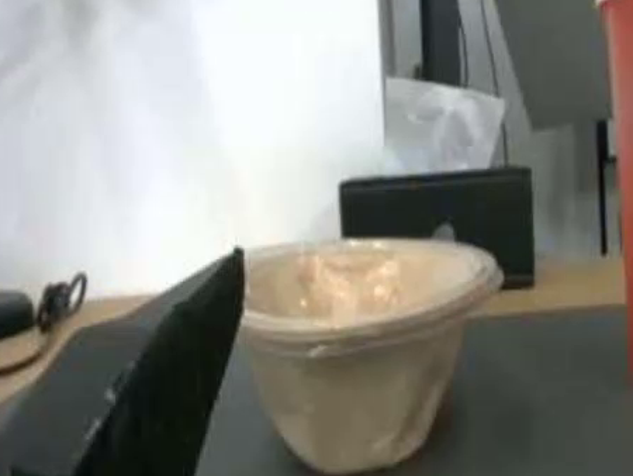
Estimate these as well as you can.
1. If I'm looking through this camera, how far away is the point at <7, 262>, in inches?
37.4
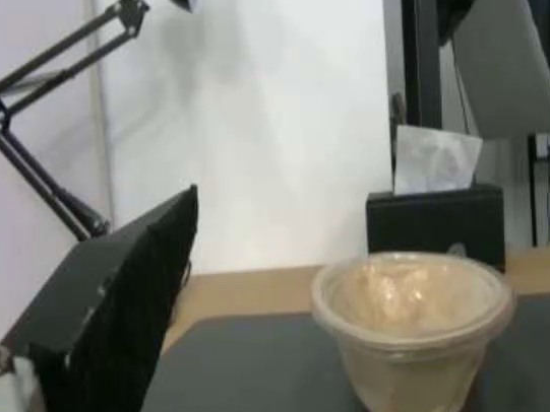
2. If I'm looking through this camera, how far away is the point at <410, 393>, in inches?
12.2
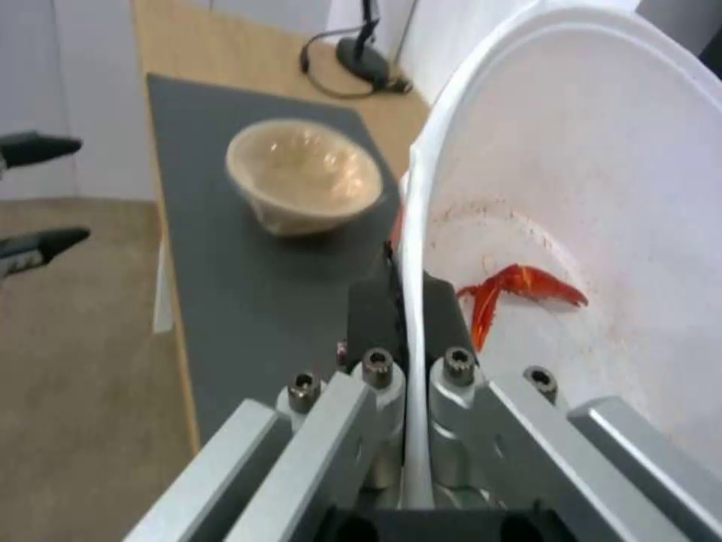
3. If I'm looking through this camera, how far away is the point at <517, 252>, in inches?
8.1
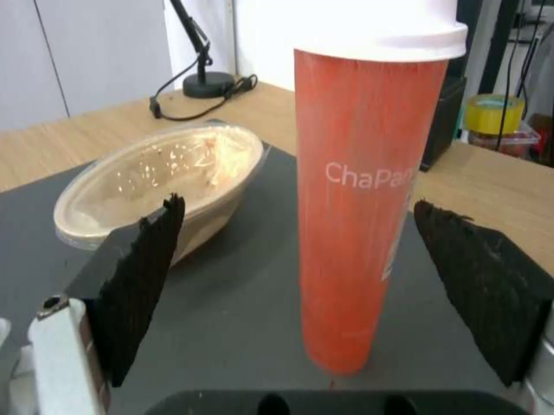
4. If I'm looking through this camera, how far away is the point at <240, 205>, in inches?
15.3
